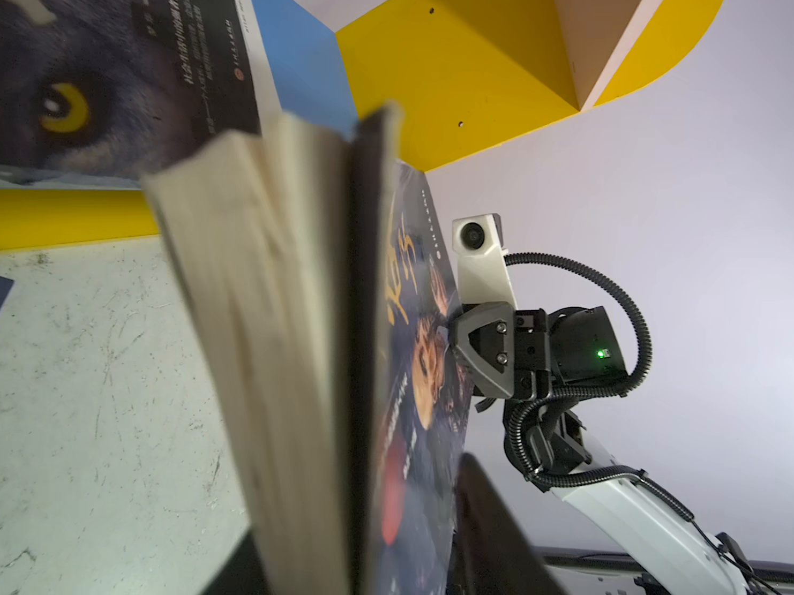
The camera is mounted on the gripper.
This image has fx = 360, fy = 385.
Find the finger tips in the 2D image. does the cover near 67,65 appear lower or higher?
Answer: Higher.
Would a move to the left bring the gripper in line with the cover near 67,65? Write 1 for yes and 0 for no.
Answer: 1
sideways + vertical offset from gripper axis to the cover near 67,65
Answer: Left by 11.2cm and up by 9.1cm.
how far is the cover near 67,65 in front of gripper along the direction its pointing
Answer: 8.5cm.
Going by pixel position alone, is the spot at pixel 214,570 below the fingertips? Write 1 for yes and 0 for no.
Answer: 1.
